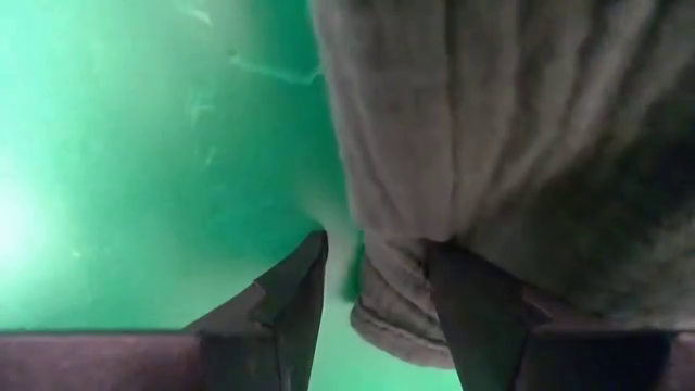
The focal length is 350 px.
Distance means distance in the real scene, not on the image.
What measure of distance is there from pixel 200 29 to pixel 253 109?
21mm

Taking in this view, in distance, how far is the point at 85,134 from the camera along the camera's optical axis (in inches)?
3.24

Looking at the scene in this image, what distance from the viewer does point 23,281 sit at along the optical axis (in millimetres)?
91

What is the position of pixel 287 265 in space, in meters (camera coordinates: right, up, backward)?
(-0.014, -0.016, -0.082)

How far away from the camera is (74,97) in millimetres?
79

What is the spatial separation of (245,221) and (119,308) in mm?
43

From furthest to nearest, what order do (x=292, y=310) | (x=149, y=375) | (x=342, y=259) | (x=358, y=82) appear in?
(x=342, y=259) > (x=358, y=82) > (x=292, y=310) > (x=149, y=375)

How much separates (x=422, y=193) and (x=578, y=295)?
58 millimetres

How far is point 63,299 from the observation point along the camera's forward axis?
9.4 cm

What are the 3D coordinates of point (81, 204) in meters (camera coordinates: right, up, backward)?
(-0.066, -0.002, -0.087)

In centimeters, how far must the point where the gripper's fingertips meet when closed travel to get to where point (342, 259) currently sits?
1.2

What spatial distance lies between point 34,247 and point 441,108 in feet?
0.356

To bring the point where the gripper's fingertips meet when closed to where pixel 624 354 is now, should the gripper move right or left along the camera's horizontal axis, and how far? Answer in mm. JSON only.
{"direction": "right", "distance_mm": 24}

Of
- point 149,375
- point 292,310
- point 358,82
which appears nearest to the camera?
point 149,375

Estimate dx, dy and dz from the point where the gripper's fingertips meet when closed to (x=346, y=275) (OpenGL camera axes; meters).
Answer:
(-0.010, -0.007, -0.006)

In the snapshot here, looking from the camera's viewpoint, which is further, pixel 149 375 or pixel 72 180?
pixel 72 180

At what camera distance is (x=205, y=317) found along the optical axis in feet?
0.200

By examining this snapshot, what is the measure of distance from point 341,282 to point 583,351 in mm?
75

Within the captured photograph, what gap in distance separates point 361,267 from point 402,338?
0.029m

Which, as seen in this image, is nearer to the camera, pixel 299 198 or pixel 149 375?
pixel 149 375

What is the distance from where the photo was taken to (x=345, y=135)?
9.5cm

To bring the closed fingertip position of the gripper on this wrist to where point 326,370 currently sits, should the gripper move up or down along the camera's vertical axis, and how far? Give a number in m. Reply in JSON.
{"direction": "down", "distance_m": 0.044}

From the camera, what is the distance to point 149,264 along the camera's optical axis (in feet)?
0.316

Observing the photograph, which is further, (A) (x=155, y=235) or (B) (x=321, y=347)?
(B) (x=321, y=347)

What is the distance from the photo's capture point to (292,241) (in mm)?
106

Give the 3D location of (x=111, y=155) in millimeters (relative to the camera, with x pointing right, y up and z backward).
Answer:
(-57, 10, -85)

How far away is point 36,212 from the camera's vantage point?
0.086m
